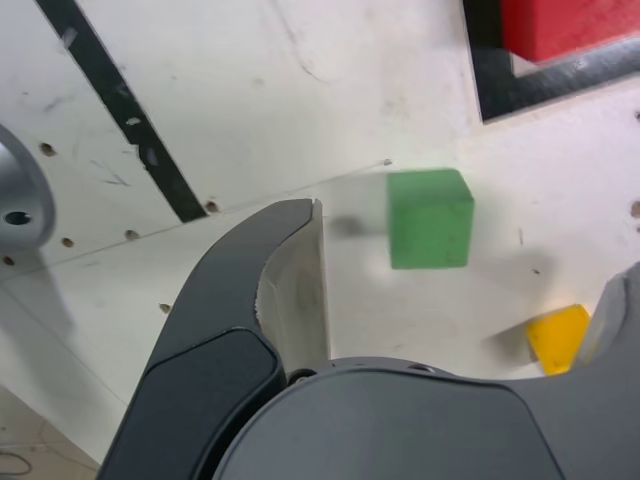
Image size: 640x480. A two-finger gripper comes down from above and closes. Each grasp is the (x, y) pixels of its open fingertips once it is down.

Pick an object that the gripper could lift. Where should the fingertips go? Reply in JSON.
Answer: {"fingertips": [[367, 212], [479, 206]]}

